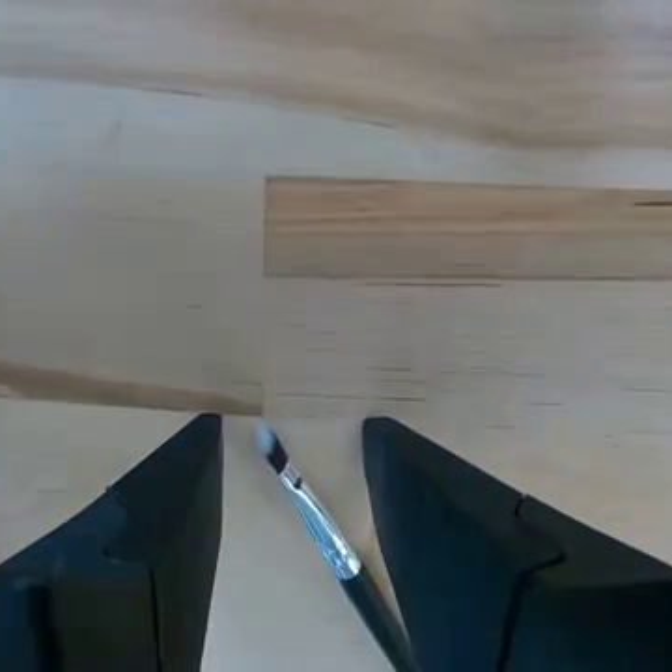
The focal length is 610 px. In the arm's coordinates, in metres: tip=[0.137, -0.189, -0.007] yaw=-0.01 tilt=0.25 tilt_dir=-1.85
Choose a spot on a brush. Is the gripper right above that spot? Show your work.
Brush: pixel (340, 557)
Going straight down, the gripper lands at: (306, 433)
Offset right in the image ≈ 0.009 m
Offset up in the image ≈ -0.034 m
Image right, in the arm's axes = (cos(yaw), sin(yaw)) = (cos(-0.01), sin(-0.01)) = (1.000, -0.010)
Image up, in the arm's axes = (-sin(yaw), cos(yaw)) = (0.010, 1.000)
Move = offset right × image right + offset up × image up = 0.009 × (1.000, -0.010) + (-0.034) × (0.010, 1.000) = (0.009, -0.034) m
Target = tip + move = (0.137, -0.189) + (0.009, -0.034) = (0.146, -0.223) m
Distance to move = √(0.009² + (-0.034)²) = 0.035 m
Lined up (within 0.02 m)? 0.035 ≥ 0.02, so no
